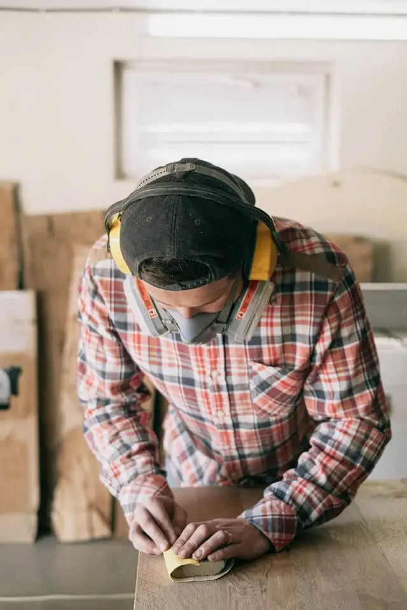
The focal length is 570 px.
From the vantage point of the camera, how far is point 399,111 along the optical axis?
2.69 m

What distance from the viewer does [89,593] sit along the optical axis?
7.89 feet

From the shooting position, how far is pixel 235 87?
2.76 m

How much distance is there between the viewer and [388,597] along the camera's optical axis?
979 mm

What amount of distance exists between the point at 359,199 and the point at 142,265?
1.87m

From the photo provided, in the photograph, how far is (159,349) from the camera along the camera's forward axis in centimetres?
131

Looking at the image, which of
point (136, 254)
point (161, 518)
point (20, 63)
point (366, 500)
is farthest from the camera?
point (20, 63)

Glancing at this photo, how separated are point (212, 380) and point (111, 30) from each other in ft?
6.63

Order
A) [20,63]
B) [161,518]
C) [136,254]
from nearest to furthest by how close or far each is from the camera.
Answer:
[136,254], [161,518], [20,63]

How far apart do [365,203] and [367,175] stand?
128mm

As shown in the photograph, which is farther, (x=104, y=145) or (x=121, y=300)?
(x=104, y=145)

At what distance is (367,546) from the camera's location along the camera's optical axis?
115 cm

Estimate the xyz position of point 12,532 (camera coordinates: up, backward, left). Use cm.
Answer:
(-110, -275, 92)

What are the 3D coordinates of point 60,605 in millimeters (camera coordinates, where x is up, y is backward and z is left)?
(-1240, -2338, 588)

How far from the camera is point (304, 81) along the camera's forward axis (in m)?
2.78

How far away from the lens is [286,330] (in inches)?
48.0

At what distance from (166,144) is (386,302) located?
1291 millimetres

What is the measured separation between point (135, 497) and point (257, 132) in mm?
2054

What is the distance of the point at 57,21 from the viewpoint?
2.63m

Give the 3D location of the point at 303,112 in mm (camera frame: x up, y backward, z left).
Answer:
(954, -2805, -492)

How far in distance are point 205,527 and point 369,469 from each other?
0.38m

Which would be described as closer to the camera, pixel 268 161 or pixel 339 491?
pixel 339 491
